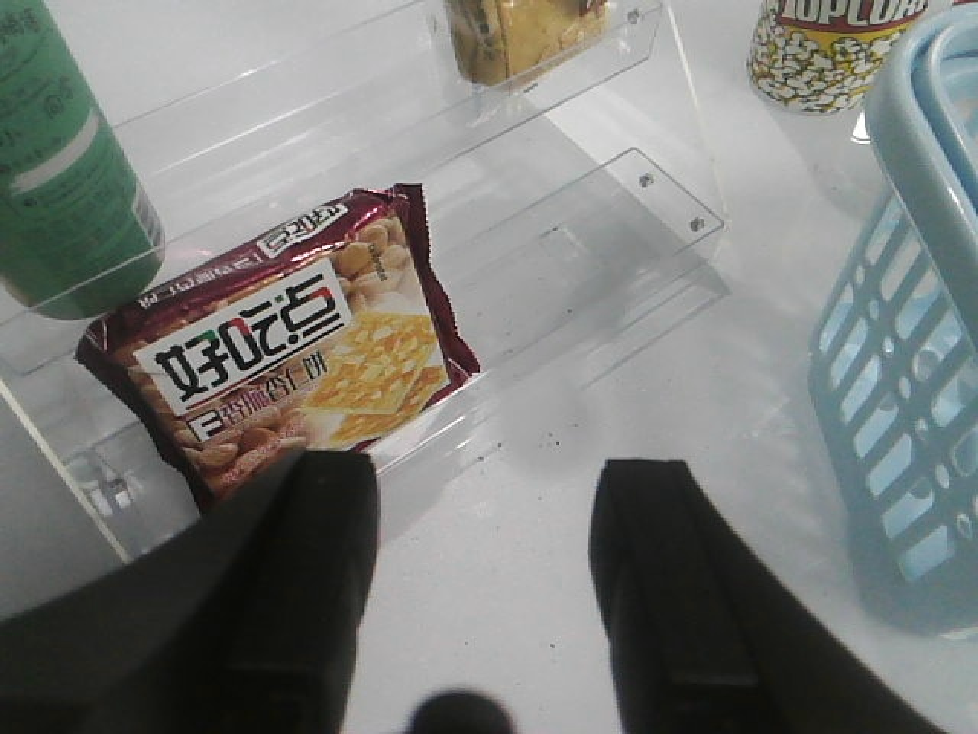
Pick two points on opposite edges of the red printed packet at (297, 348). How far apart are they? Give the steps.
True span ≈ 13.3 cm
Endpoints: (146, 424), (435, 280)
Span in pixels = √((435 − 146)² + (424 − 280)²) = 323 px
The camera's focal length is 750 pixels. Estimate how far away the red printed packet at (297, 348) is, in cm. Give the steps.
Depth = focal length × true span ÷ span in pixels = 750 × 13.3 ÷ 323 = 30.9 cm
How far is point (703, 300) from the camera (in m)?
0.442
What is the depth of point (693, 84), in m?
0.548
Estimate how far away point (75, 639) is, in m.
0.067
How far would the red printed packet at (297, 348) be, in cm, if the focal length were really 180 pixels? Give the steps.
Depth = focal length × true span ÷ span in pixels = 180 × 13.3 ÷ 323 = 7.4 cm
